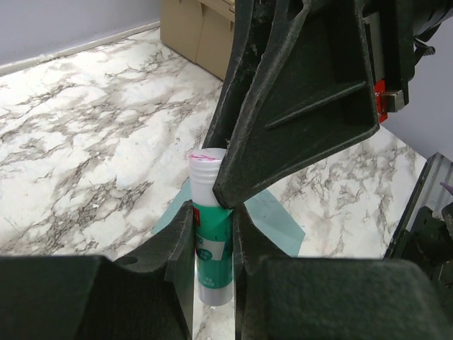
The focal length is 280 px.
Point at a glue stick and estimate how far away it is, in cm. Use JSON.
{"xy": [211, 219], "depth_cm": 12.5}
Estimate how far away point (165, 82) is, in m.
0.588
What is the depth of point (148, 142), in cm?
49.5
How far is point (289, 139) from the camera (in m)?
0.126
